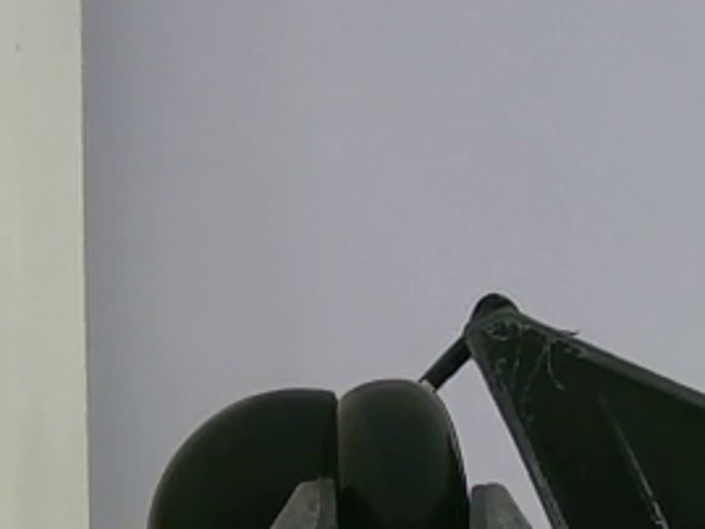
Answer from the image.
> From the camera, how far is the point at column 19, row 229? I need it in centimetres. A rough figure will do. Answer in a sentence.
Along the camera's viewing axis, the point at column 19, row 229 is 58 centimetres out.
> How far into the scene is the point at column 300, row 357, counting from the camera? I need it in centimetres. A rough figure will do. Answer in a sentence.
The point at column 300, row 357 sits 83 centimetres from the camera.
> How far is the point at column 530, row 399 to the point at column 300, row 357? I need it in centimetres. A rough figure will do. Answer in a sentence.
As the crow flies, the point at column 530, row 399 to the point at column 300, row 357 is 59 centimetres.
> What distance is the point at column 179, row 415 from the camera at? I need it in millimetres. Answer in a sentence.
The camera sees the point at column 179, row 415 at a depth of 824 millimetres.
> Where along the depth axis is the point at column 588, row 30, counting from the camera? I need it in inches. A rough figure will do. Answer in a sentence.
Along the camera's viewing axis, the point at column 588, row 30 is 34 inches out.
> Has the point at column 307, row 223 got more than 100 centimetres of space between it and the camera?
no
